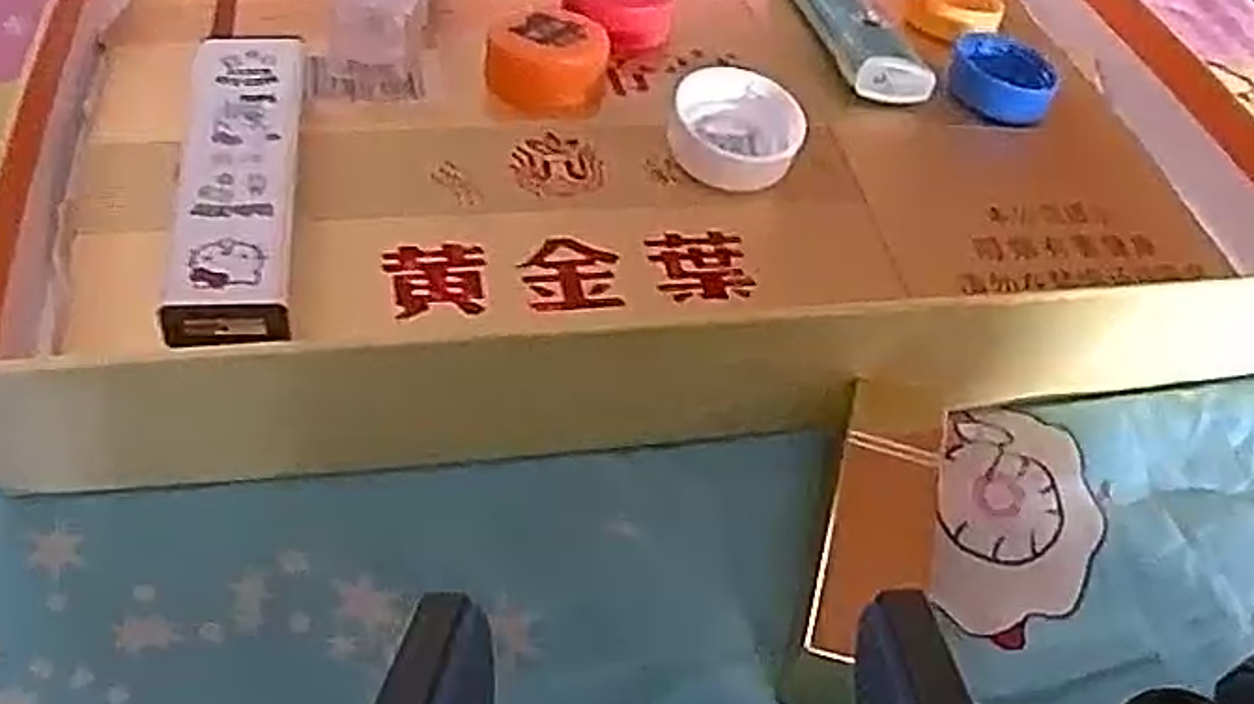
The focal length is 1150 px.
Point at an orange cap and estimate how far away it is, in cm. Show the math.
Location: (542, 62)
Edges: (484, 61), (608, 61)
Apparent size = 608 - 484 = 124 px
Actual size: about 2.9 cm
Distance = focal length * actual size / apparent size = 1150 * 2.9 / 124 = 26.9 cm
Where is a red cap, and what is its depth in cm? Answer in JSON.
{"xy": [625, 2], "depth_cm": 29.0}
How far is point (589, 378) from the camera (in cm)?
19.0
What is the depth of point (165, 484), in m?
0.181
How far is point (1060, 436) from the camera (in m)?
0.225
